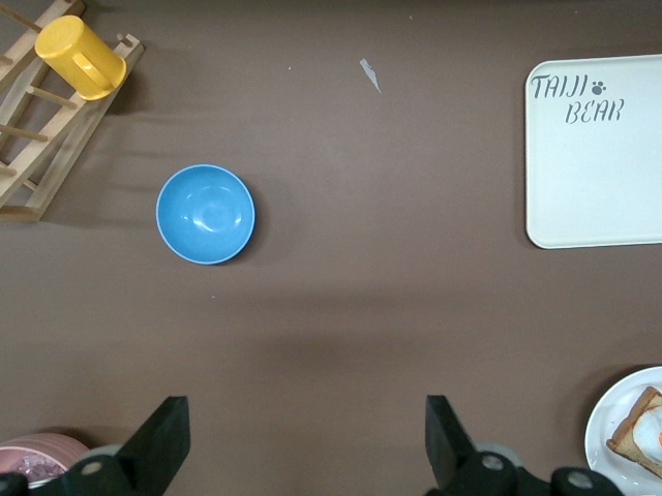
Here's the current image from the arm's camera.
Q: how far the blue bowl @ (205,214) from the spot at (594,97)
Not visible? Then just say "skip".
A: 58.3 centimeters
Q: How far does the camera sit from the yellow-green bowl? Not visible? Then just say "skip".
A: skip
